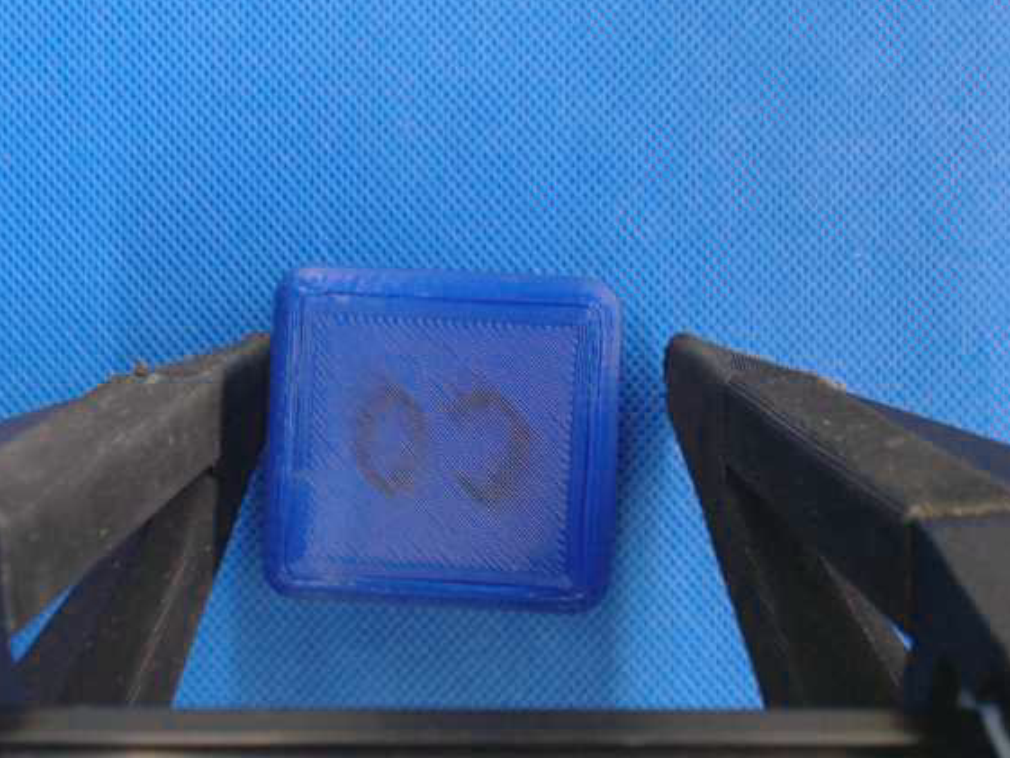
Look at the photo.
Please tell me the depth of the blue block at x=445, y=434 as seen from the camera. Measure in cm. 14.2 centimeters
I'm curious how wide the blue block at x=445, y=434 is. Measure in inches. 1.7 inches
